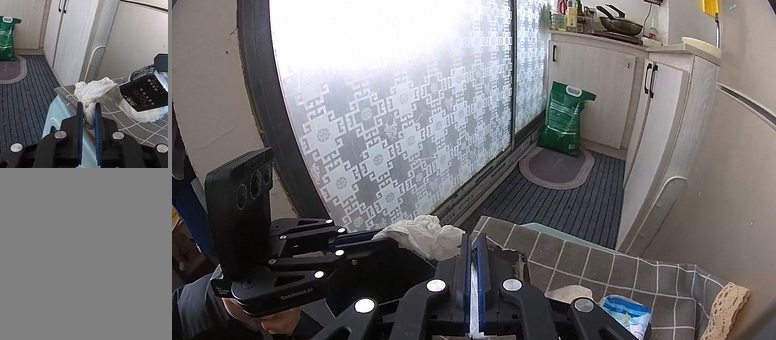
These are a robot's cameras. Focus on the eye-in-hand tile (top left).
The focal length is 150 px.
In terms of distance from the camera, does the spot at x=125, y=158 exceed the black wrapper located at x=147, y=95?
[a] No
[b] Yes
[a] No

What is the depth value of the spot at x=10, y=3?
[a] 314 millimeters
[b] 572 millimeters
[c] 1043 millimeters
[c] 1043 millimeters

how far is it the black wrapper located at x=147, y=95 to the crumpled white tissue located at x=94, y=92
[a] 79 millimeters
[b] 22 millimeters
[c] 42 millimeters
[a] 79 millimeters

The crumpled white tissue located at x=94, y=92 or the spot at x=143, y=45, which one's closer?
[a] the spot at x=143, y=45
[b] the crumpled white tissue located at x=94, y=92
[b] the crumpled white tissue located at x=94, y=92

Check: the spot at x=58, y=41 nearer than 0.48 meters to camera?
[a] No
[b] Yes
[a] No

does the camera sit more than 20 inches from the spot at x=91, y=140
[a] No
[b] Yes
[a] No

